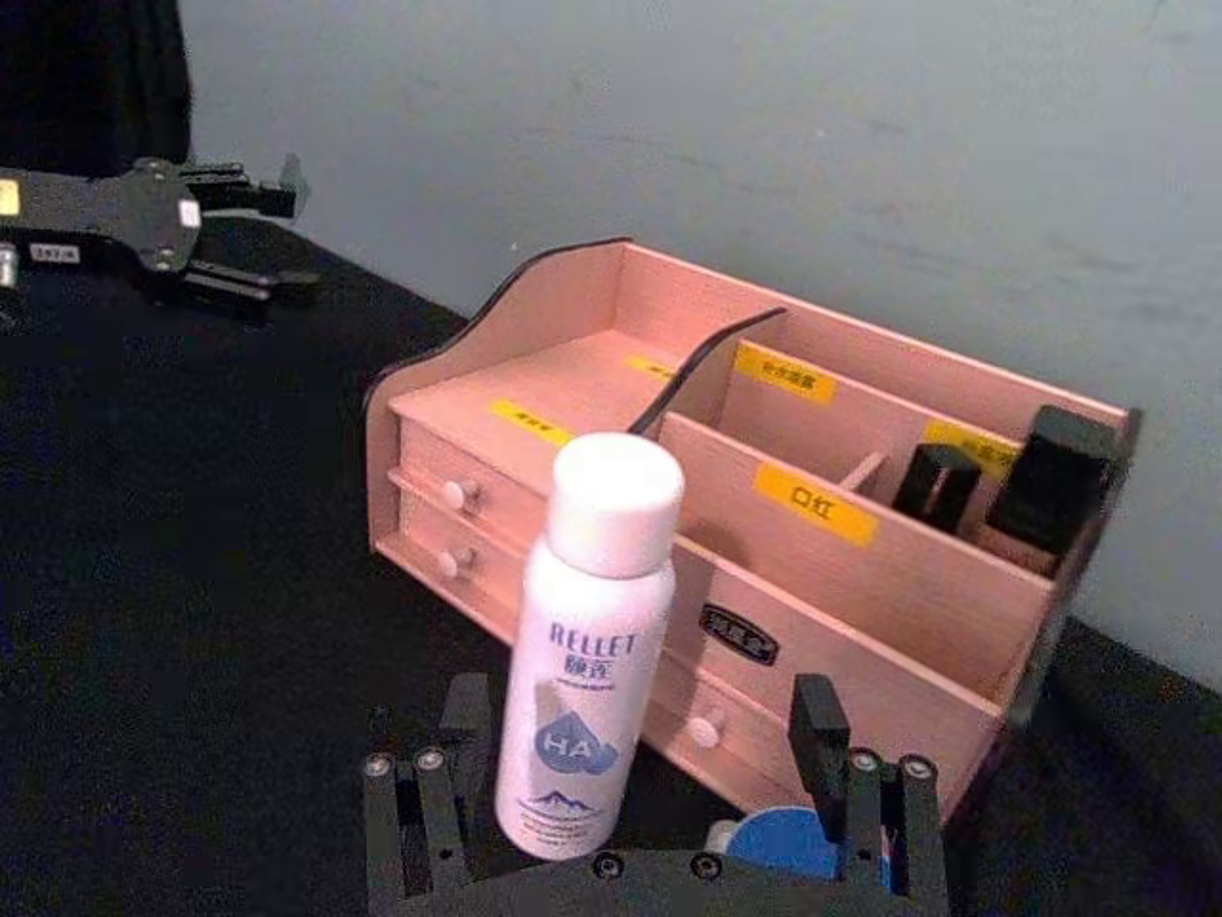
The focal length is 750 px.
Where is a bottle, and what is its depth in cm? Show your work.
Pixel: (600, 574)
Edges: (518, 632), (656, 661)
Apparent span = sqrt((656 - 518)^2 + (661 - 632)^2) = 141 px
Real span: about 4.0 cm
Depth = focal length * real span / apparent span = 750 * 4.0 / 141 = 21.3 cm
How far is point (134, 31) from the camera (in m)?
0.805
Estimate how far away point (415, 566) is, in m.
0.361
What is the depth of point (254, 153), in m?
0.830
